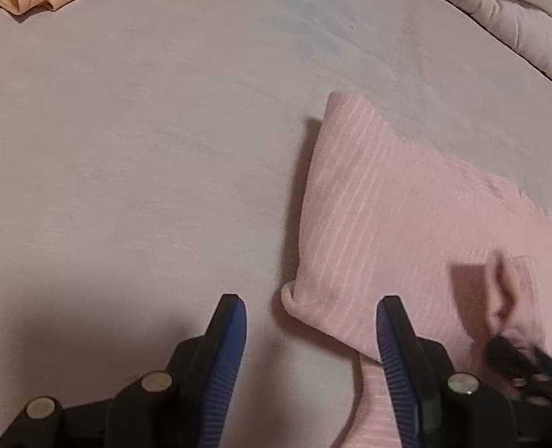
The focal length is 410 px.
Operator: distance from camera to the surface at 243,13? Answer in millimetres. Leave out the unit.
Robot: 320
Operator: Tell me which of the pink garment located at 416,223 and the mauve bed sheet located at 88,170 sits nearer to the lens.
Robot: mauve bed sheet
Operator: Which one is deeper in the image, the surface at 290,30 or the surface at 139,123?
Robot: surface at 290,30
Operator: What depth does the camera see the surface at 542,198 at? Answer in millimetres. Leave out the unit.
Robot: 336
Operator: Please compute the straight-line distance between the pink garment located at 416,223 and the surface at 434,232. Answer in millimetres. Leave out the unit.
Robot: 15
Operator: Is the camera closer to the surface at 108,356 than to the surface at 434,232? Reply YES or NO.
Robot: YES
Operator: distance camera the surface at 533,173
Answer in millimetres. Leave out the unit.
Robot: 352
